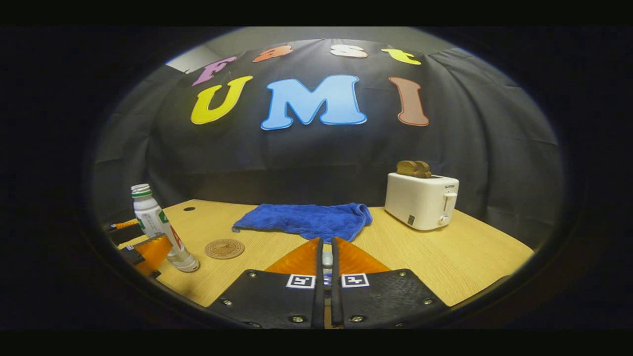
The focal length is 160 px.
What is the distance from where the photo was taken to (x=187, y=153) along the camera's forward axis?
0.579 meters

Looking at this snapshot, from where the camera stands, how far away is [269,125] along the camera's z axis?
533 millimetres

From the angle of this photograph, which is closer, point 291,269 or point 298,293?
point 298,293

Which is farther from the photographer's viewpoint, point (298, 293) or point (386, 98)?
point (386, 98)

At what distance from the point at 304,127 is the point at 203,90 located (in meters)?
0.628

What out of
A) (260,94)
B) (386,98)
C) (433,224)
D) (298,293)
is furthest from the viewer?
(260,94)

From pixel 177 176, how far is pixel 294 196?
1.995 feet

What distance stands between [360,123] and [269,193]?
442 millimetres

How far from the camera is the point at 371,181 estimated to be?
1.795 ft

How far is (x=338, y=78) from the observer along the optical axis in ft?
1.495

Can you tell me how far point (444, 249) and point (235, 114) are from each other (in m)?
0.829

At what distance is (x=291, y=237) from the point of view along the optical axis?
0.363 m

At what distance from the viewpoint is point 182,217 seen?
1.485ft

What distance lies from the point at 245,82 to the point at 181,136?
1.416 ft

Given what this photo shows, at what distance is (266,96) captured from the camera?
508 mm

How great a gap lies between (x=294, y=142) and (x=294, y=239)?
37.1 cm

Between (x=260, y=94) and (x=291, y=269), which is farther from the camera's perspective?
(x=260, y=94)

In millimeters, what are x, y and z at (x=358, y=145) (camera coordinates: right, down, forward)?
(152, -184, 513)

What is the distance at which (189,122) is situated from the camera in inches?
21.74

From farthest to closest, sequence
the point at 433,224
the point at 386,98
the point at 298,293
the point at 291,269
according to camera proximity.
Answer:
the point at 386,98 → the point at 433,224 → the point at 291,269 → the point at 298,293

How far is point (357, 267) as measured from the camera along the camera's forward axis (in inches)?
3.46

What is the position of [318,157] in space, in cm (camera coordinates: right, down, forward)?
(1.6, -13.9, 54.5)

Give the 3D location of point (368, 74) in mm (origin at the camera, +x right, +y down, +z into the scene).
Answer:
(208, -517, 436)
